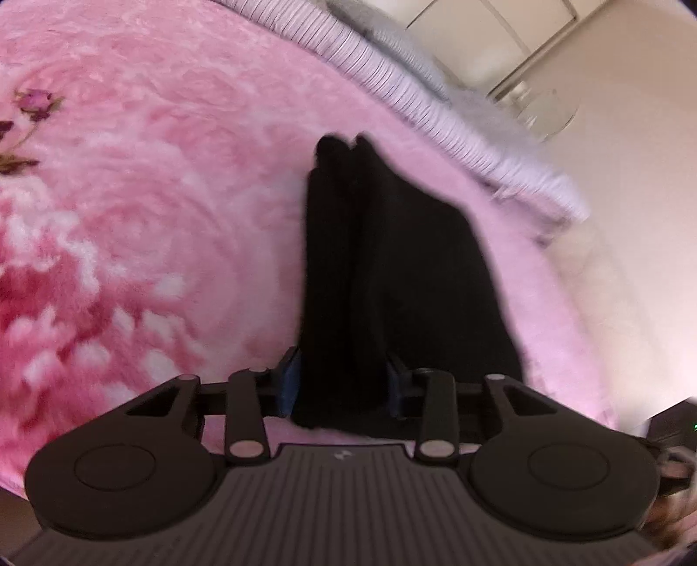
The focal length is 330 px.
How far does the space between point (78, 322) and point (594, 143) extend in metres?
2.10

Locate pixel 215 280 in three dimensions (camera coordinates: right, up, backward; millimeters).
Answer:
(-67, -2, -164)

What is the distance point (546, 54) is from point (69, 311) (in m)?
2.91

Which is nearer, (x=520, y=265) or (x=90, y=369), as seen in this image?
(x=90, y=369)

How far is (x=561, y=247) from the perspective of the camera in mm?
1166

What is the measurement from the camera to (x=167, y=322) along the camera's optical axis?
0.431 feet

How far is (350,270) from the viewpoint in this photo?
20.6cm

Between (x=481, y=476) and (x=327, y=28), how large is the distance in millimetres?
845

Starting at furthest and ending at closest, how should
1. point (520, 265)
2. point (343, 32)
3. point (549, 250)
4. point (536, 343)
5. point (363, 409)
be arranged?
1. point (549, 250)
2. point (520, 265)
3. point (343, 32)
4. point (536, 343)
5. point (363, 409)

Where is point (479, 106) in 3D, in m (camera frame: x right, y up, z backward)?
(0.607, 0.751, -1.195)

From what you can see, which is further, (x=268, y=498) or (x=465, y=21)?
(x=465, y=21)

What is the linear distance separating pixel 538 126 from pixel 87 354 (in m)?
2.34

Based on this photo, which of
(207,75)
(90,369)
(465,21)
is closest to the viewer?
(90,369)

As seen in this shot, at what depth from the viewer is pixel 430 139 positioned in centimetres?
84.5

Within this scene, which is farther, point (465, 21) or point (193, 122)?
point (465, 21)

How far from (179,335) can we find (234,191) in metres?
0.12

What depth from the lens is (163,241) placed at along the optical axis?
153 millimetres

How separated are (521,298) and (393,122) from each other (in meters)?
0.50

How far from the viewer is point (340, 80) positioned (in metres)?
0.65

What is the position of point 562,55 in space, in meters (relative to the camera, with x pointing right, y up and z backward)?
(1.661, 1.670, -1.563)

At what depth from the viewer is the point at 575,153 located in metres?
1.40

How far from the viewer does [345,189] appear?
24.5 cm

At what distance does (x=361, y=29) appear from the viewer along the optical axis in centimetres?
67.4
